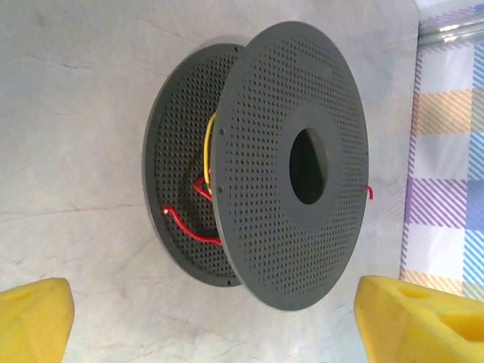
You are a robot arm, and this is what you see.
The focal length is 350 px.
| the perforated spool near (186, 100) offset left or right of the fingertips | 1.7 cm to the left |
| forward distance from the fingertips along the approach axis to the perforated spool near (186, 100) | 17.5 cm |
